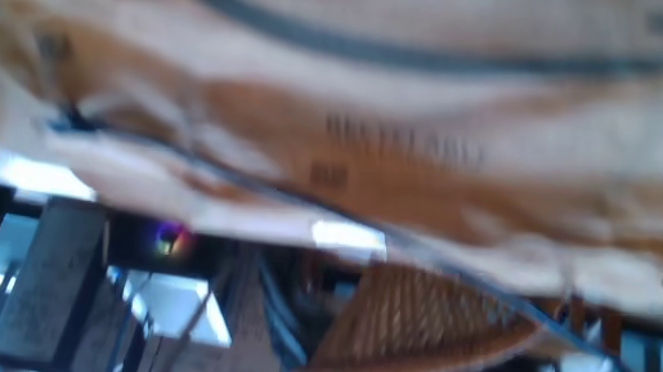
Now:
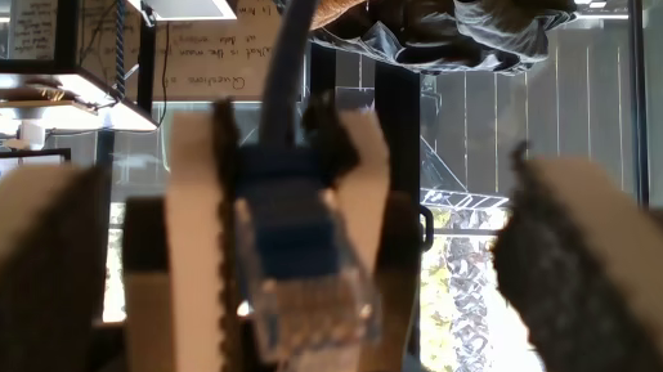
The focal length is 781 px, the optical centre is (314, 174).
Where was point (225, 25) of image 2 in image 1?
[218, 347]
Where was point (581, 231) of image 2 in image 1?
on the gripper
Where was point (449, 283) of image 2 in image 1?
out of view
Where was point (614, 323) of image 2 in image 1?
on the gripper
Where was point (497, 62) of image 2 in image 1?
out of view
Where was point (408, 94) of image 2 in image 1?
out of view
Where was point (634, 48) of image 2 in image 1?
out of view
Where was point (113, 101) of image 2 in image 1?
out of view
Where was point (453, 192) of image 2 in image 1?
out of view
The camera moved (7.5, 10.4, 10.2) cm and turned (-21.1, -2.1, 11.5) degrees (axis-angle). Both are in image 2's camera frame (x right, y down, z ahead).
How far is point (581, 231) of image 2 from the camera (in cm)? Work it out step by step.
In image 1: it moves with the camera, so can't triangulate
Depth ~ 8.0 cm
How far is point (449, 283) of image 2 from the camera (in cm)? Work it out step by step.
In image 1: out of view, so can't triangulate
Depth ~ 312.3 cm
